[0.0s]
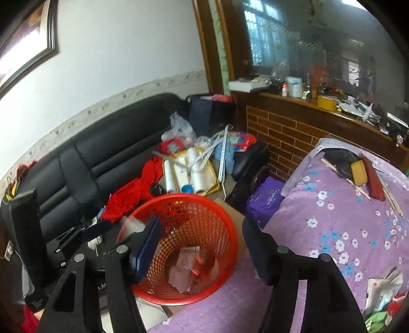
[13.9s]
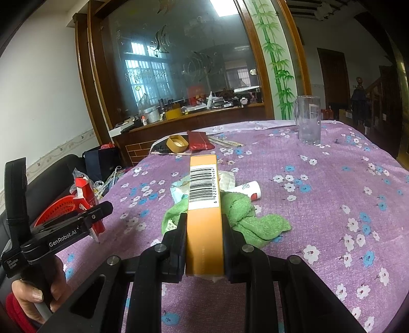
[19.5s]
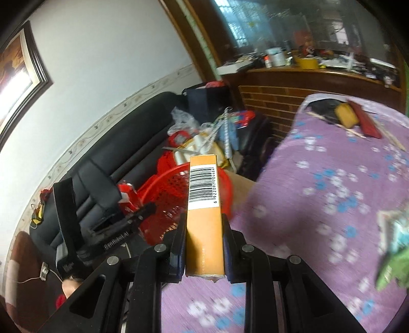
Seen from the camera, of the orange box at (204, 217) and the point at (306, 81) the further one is the point at (306, 81).
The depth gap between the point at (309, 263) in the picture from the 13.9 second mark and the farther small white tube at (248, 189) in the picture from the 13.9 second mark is 0.109 metres.
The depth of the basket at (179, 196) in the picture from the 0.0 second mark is 0.300 metres.
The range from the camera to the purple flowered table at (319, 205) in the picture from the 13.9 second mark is 0.201 metres.
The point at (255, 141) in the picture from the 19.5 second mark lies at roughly 0.897 metres from the camera.
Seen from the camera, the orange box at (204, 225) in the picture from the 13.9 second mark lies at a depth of 0.098 metres.
